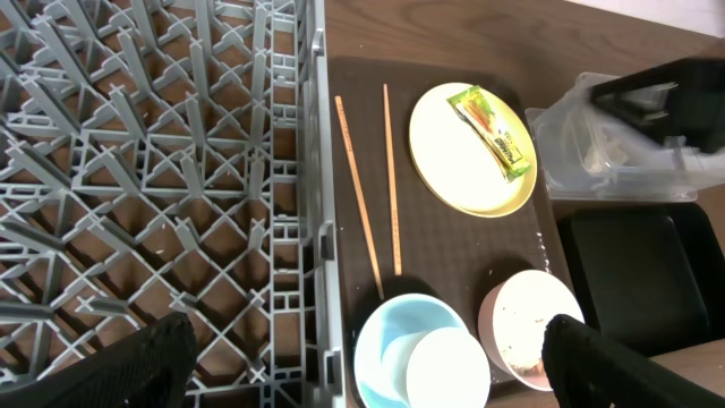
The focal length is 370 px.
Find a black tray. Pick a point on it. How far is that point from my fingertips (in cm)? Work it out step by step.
Where the fingertips would meet: pixel (361, 334), depth ≈ 9.5 cm
Black tray: pixel (642, 253), depth ≈ 52.9 cm
Ahead = object depth - fingertip depth = 52.9 - 9.5 = 43.4 cm
Right of the fingertips ≈ 40.4 cm
Down from the fingertips ≈ 3.7 cm
Distance = sqrt(ahead^2 + right^2 + down^2) = sqrt(43.4^2 + 40.4^2 + 3.7^2) = 59.4 cm
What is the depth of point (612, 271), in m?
0.499
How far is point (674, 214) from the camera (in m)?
0.569
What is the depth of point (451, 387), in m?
0.295
